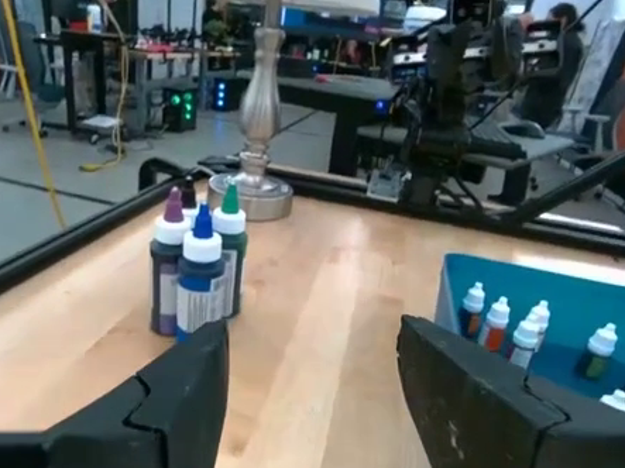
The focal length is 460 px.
From the camera's angle, does the food coloring bottle located at 171,226 head right if it's pushed at the small bottle located at 600,344?
Yes.
Packing a shelf left to right in the order shown in the photo, does the food coloring bottle located at 171,226 go in after or before the small bottle located at 600,344?
Before.
